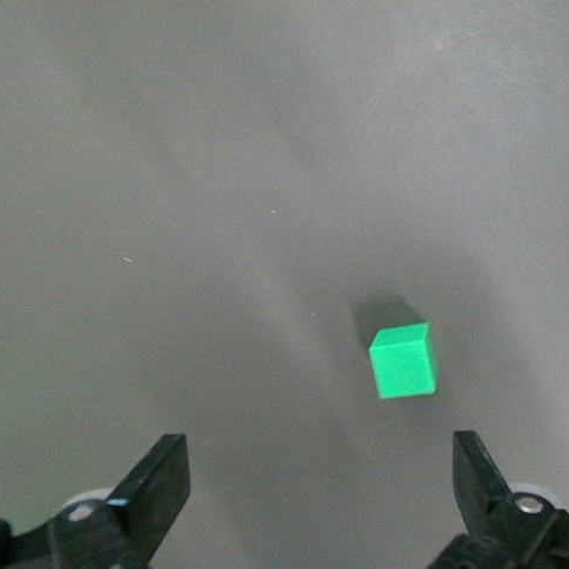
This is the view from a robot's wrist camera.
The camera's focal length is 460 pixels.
the green cube horizontal side vs hand: right
remaining stroke from the jaw tips to the green cube: 12.0 cm
